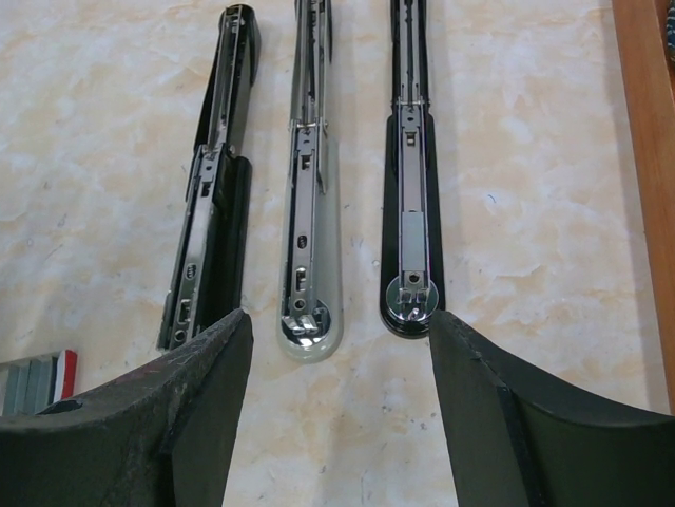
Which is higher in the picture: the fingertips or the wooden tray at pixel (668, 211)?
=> the wooden tray at pixel (668, 211)
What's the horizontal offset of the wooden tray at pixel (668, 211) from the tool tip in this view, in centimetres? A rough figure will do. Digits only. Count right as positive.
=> +17
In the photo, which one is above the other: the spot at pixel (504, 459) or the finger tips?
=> the finger tips
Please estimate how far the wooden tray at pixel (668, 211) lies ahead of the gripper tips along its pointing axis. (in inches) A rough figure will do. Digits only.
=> 4
